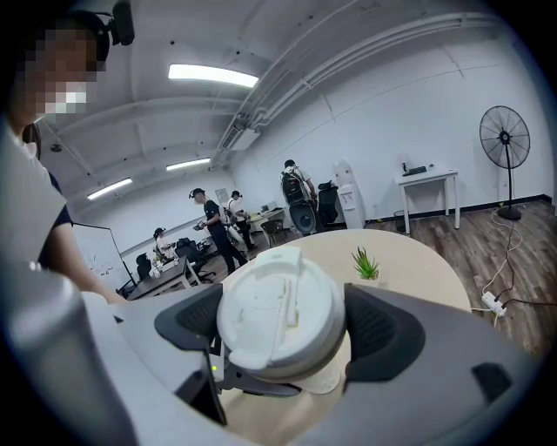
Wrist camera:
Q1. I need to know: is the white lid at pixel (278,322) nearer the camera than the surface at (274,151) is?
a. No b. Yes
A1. b. Yes

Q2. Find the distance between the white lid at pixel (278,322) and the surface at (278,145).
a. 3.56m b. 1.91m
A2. a. 3.56m

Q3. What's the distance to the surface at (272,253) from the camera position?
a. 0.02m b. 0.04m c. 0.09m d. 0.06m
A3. c. 0.09m

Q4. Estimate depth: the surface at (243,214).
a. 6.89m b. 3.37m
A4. b. 3.37m

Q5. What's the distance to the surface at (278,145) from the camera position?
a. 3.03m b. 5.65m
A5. a. 3.03m

